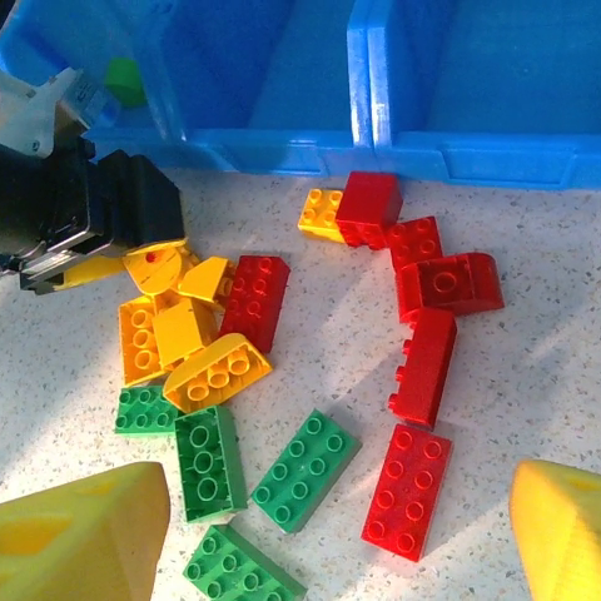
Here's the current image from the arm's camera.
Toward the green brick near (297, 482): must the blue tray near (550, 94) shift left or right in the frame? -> left
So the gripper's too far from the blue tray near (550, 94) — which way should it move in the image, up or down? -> up
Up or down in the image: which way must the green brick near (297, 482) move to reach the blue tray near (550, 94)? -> up
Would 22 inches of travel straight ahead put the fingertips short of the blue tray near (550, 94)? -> nope
